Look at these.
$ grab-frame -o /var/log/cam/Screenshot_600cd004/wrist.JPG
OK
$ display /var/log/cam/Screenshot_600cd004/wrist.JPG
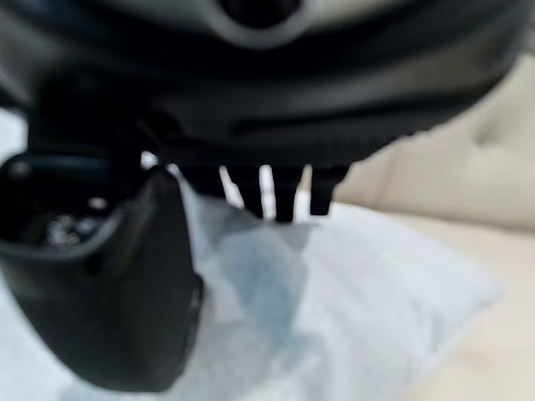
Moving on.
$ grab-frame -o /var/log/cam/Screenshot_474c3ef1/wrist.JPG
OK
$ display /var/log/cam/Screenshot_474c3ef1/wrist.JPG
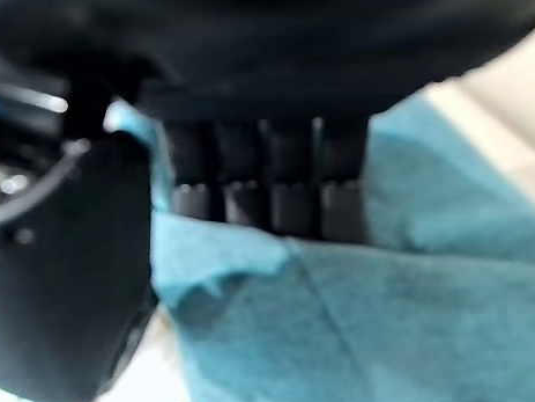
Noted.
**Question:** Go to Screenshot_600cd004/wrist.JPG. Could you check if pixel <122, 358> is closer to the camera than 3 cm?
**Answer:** no

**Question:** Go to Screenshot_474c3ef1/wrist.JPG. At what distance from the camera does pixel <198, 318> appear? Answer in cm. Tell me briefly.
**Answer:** Pixel <198, 318> sits about 9 cm away.

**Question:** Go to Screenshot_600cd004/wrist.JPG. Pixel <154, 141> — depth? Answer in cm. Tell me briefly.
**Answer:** Looks like 7 cm.

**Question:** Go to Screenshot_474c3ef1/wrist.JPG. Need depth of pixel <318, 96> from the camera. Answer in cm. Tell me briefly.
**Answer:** It's roughly 7 cm from the lens.

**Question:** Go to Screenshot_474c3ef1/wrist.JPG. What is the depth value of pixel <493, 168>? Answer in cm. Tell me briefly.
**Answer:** Around 14 cm.

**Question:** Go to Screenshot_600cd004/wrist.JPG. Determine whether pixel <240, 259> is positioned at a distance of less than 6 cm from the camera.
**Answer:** no

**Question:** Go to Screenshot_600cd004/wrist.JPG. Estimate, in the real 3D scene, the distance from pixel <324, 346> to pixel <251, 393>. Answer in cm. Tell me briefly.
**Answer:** roughly 5 cm

